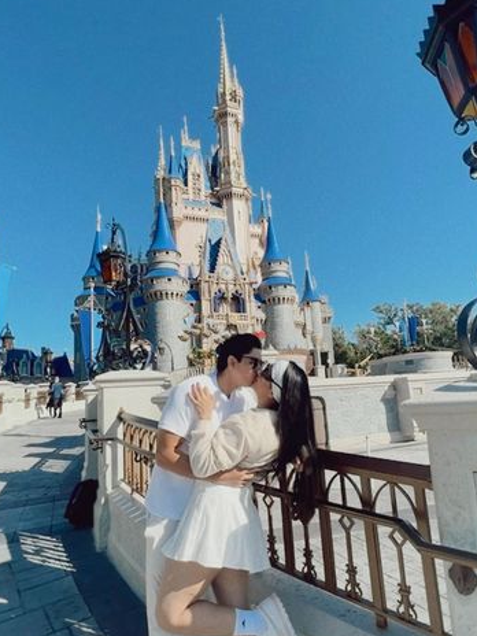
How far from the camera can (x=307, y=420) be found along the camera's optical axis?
5.90ft

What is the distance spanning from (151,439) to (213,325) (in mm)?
42545

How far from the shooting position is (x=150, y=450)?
3515 millimetres

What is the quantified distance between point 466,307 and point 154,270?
4028 cm

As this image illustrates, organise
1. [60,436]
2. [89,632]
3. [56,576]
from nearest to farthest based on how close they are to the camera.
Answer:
[89,632] → [56,576] → [60,436]

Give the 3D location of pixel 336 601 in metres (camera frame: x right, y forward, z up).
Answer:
(0.51, 1.90, -1.46)

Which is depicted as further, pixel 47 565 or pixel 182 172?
pixel 182 172

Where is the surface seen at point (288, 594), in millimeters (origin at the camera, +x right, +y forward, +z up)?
(271, 2008, -1502)

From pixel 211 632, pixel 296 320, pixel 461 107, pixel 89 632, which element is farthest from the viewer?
pixel 296 320

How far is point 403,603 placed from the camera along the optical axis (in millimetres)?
1626

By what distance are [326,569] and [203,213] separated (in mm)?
54330

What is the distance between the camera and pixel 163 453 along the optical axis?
1824mm

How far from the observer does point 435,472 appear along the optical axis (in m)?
1.42

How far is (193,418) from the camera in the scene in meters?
1.83

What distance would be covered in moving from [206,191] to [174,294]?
23.1m

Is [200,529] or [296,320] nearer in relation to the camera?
[200,529]

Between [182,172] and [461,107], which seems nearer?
[461,107]

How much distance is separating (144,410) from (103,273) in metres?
3.32

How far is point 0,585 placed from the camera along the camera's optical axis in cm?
361

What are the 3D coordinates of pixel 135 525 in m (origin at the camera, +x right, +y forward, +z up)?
(-0.94, 3.41, -1.89)

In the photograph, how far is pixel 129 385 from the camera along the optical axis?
197 inches

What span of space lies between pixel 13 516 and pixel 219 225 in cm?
5140

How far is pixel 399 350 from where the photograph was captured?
104 ft
